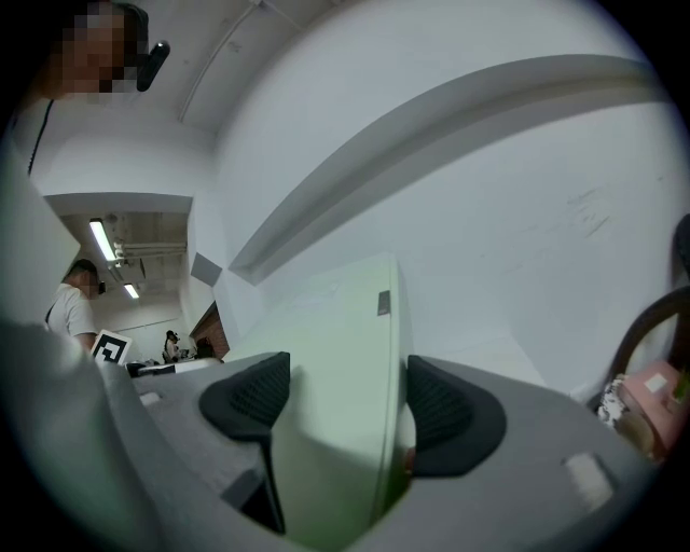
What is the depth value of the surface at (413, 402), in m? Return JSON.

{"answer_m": 0.073}

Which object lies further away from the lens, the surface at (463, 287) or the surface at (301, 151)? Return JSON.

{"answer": "surface at (301, 151)"}

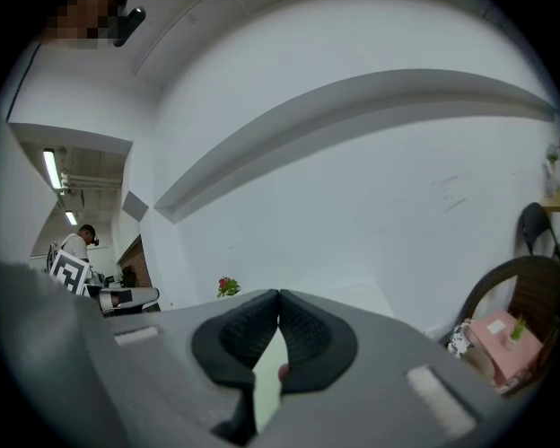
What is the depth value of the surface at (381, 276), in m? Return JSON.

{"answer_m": 0.448}

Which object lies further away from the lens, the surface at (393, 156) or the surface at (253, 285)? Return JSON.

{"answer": "surface at (253, 285)"}

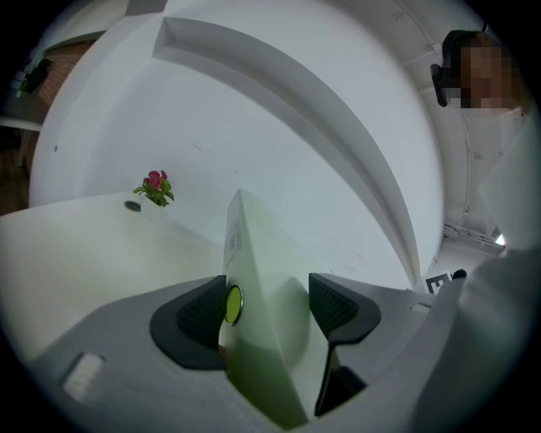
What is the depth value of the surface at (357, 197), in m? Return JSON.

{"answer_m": 0.659}

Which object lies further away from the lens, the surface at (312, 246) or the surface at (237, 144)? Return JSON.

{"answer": "surface at (312, 246)"}

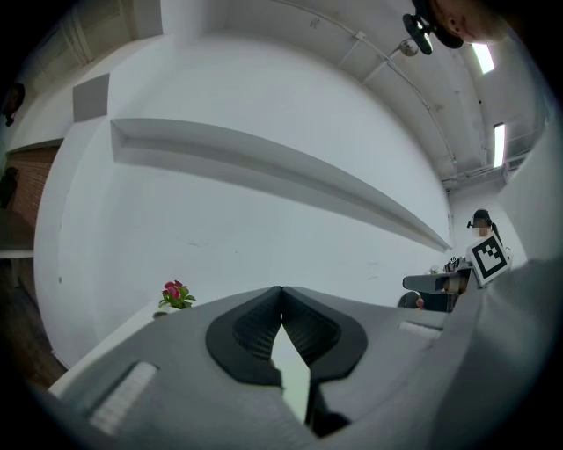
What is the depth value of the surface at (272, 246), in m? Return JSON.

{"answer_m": 0.602}

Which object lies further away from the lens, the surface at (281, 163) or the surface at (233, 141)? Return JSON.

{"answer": "surface at (281, 163)"}

